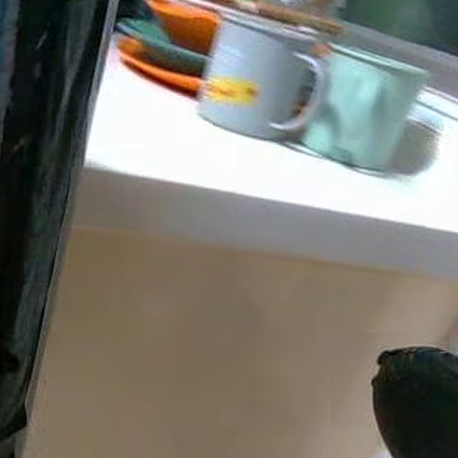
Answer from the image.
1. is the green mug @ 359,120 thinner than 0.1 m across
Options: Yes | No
Yes
